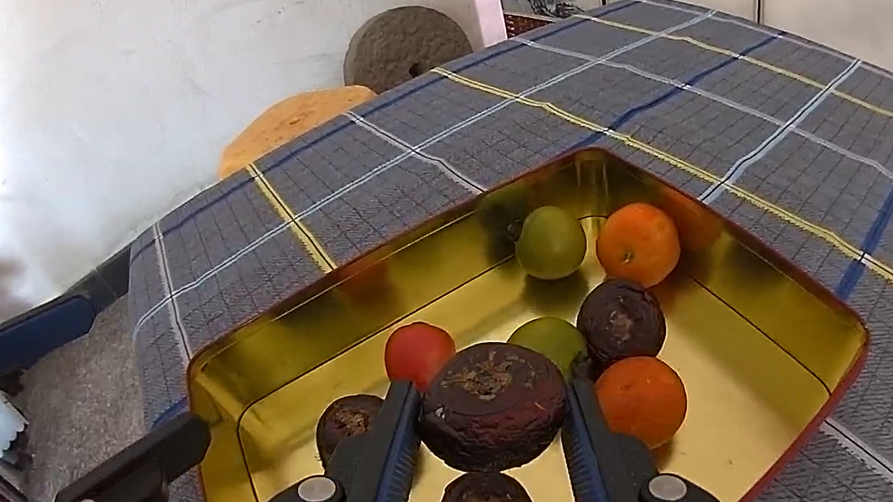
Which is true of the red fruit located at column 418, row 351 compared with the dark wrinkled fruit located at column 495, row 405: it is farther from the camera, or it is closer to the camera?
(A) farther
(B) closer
(A)
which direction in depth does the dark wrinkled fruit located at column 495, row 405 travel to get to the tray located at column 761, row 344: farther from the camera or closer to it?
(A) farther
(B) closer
(A)
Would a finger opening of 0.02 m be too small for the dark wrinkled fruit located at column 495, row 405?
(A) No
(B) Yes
(B)
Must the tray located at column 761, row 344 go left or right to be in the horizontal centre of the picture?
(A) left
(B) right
(A)
